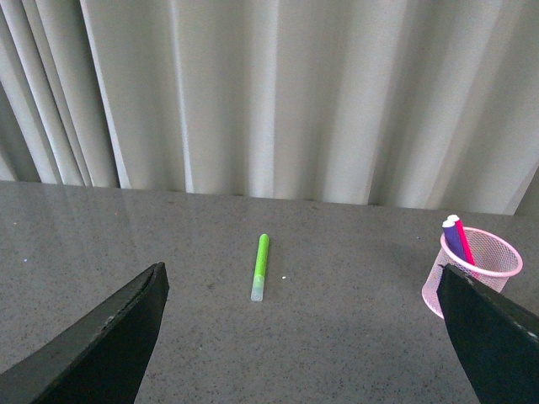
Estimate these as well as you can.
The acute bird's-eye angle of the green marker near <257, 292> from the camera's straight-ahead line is 2°.
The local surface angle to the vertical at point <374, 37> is 5°.
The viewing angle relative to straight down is 61°.
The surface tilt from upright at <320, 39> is 7°.
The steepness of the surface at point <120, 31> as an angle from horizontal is 86°.
